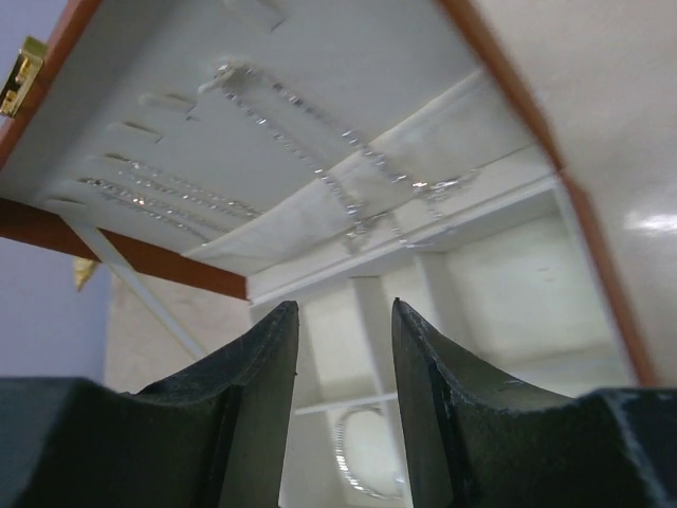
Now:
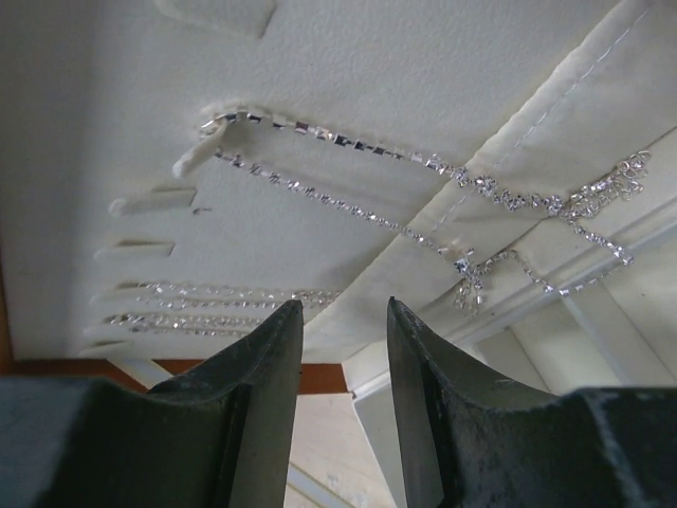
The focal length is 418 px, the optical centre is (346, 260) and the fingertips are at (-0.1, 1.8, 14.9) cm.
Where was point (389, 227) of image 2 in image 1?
[313, 169]
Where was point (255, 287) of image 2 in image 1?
[206, 188]
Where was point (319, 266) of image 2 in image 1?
[256, 185]
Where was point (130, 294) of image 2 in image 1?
[113, 164]
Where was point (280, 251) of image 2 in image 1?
[235, 165]
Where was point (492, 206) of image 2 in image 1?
[381, 176]
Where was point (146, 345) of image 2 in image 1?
[100, 212]
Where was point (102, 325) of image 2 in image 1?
[78, 182]
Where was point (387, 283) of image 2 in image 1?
[301, 211]
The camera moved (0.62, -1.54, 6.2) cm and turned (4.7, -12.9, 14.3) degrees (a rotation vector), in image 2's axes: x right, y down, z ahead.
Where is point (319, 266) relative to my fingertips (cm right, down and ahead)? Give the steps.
Same point in image 1: (256, 185)
Lens distortion: small
Without the rotation = (256, 185) rotated by (-4.7, 12.9, -14.3) degrees = (340, 233)
Disparity in y = 233 − 266 = -33 px
Pixels from centre = 233 − 260 = -27 px
Depth = (focal length × move down − pixels from centre × move ahead) / disparity = (418 × (-1.54) − (-27) × 6.2) / (-33) = (-643.72 − (-167.4)) / (-33) = -476.32 / (-33) = 14.4 cm
Right of the camera = (x − centre x) × depth / focal length = (319 − 346) × 14.4 / 418 = -0.9 cm
Down from the camera = (y − centre y) × depth / focal length = (266 − 260) × 14.4 / 418 = 0.2 cm
From the fingertips = (right, down, depth) − fingertips = (-0.9, 0.2, 14.4) − (-0.1, 1.8, 14.9) = (-0.8, -1.6, -0.5) cm
Is that point where the fingertips would close? maybe
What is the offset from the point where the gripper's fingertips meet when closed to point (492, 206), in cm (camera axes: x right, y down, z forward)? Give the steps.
Same point in image 1: (381, 176)
Lens distortion: small
Without the rotation = (381, 176) rotated by (-4.7, 12.9, -14.3) degrees = (458, 190)
Disparity in x = 458 − 492 = -34 px
Pixels from centre = 458 − 346 = 112 px
Depth = (focal length × move right − pixels from centre × move ahead) / disparity = (418 × 0.62 − 112 × 6.2) / (-34) = (259.16 − 694.4) / (-34) = -435.24 / (-34) = 12.8 cm
Right of the camera = (x − centre x) × depth / focal length = (492 − 346) × 12.8 / 418 = 4.5 cm
Down from the camera = (y − centre y) × depth / focal length = (206 − 260) × 12.8 / 418 = -1.7 cm
From the fingertips = (right, down, depth) − fingertips = (4.5, -1.7, 12.8) − (-0.1, 1.8, 14.9) = (4.6, -3.5, -2.1) cm
Is that point where the fingertips would close? no
